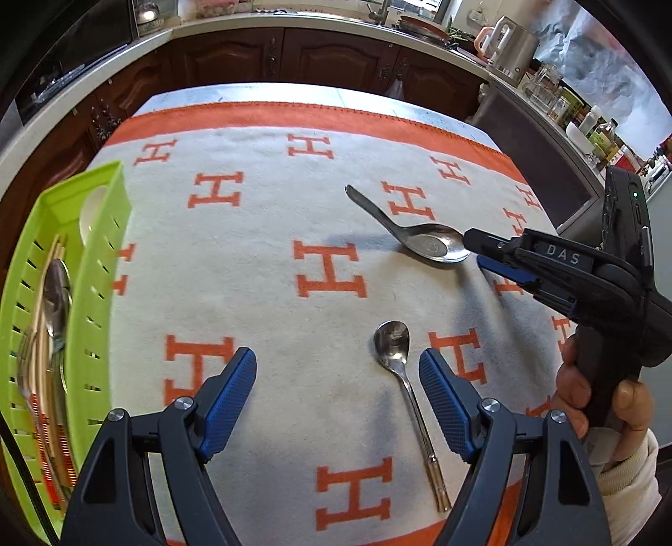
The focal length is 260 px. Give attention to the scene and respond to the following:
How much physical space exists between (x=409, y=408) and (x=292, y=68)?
889 mm

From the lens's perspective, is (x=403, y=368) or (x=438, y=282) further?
(x=438, y=282)

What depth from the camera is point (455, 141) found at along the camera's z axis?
1.076 feet

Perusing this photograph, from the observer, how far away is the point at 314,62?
1.902ft

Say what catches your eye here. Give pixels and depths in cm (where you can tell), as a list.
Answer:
- teaspoon [393,345]: 15.3 cm
- green tray [99,269]
- cloth [261,303]: 15.8 cm
- soup spoon [435,246]: 20.1 cm

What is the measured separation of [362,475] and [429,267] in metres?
0.159

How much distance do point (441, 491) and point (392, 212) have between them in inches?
8.84

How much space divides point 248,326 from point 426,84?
0.970 meters

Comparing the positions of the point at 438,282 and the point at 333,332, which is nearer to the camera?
the point at 333,332

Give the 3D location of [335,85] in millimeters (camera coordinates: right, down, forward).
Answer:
(4, -657, 663)

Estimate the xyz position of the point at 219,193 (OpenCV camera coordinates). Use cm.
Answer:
(-9.6, -7.7, 19.2)

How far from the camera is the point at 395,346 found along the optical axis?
0.153 metres

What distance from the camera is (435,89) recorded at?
0.679 metres

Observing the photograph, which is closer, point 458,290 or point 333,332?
point 333,332

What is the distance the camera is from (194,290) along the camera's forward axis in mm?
153

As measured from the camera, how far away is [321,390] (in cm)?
14.1

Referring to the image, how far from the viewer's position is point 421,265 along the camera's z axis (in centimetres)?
19.7

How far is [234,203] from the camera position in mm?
190
